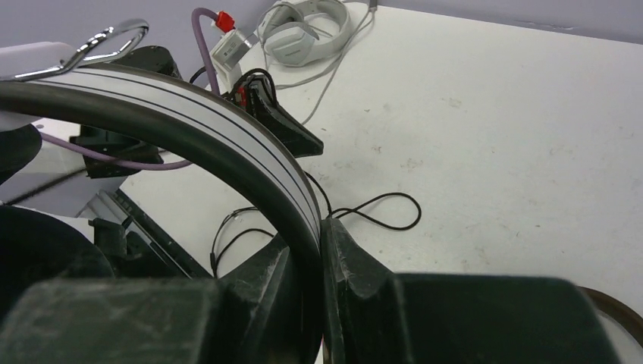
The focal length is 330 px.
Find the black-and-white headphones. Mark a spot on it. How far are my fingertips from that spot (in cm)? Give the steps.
Where the fingertips would meet: at (312, 222), depth ≈ 14.9 cm
Black-and-white headphones: at (293, 43), depth ≈ 70.1 cm
Forward = object depth − fingertip depth = 70.1 − 14.9 = 55.2 cm
Right of the fingertips ≈ -5.1 cm
Down from the fingertips ≈ -31.3 cm
Straight-line distance = √(forward² + right² + down²) = √(55.2² + (-5.1)² + (-31.3)²) = 63.7 cm
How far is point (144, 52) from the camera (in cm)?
34.5
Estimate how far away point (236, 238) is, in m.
0.610
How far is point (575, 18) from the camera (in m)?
0.556
